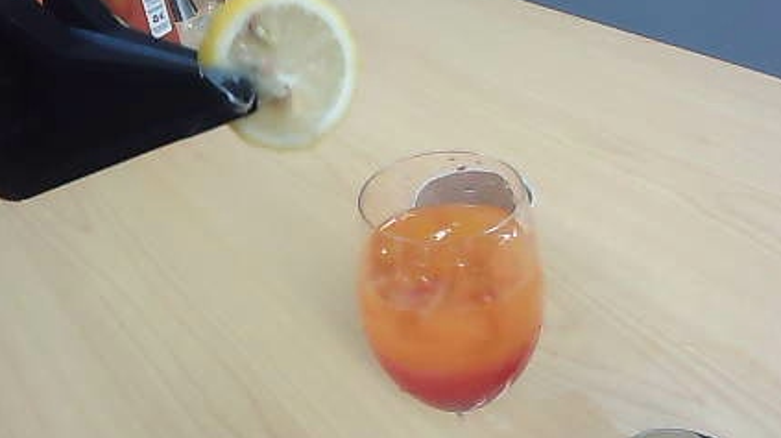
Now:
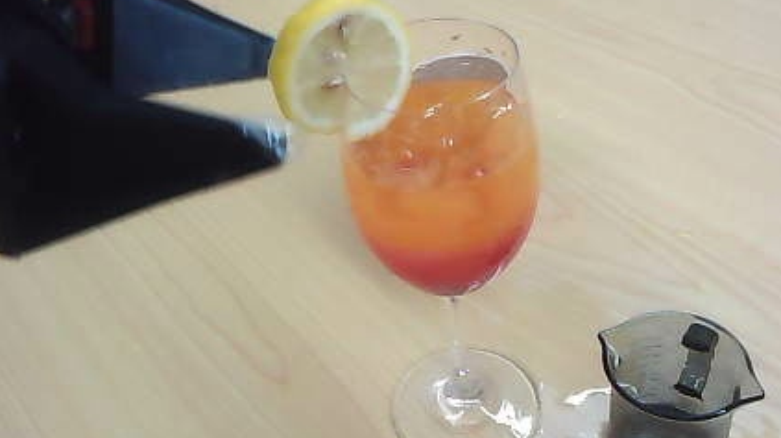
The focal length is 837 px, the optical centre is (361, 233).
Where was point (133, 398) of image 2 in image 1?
out of view
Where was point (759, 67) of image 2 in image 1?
[760, 183]
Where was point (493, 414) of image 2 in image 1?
out of view
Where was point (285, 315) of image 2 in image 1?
[297, 417]
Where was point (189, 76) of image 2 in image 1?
moved
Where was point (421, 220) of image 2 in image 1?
[433, 340]
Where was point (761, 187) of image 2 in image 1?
[763, 303]
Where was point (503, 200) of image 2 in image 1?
[510, 323]
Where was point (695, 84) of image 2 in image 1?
[698, 198]
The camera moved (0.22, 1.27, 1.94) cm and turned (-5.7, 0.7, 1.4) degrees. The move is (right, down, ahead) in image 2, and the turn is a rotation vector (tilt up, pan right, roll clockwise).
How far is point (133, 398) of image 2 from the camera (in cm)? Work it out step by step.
In image 1: out of view, so can't triangulate
Depth ~ 46.4 cm
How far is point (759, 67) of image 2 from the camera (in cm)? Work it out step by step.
In image 1: (760, 183)
Lens distortion: small
Corrected for the turn = (760, 183) rotated by (5.7, -0.7, -1.4) degrees = (750, 89)
Shift in y = 89 - 67 = 22 px
Pixels from centre = 89 - 233 = -144 px
Depth = (focal length * move down - pixels from centre * move ahead) / shift = (837 * 1.27 - (-144) * 1.94) / 22 = (1062.99 - (-279.36)) / 22 = 1342.35 / 22 = 61.0 cm
